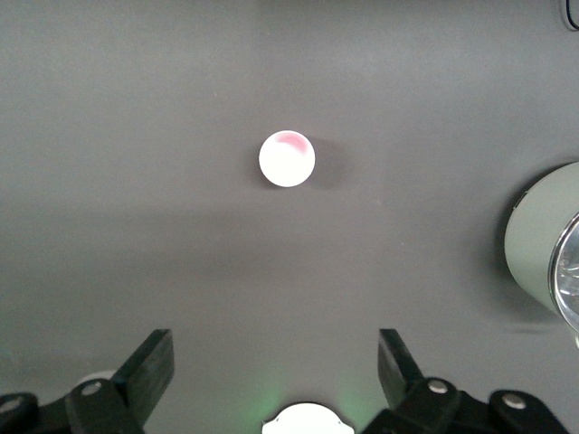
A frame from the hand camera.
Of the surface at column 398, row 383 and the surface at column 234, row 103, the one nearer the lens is the surface at column 398, row 383.
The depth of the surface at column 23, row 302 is 662 mm.
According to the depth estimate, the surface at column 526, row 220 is 536 mm from the camera.
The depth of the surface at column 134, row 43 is 524 mm.
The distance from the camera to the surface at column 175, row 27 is 515 mm.
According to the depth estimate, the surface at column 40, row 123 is 564 mm from the camera.
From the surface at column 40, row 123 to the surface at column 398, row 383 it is 665 mm.
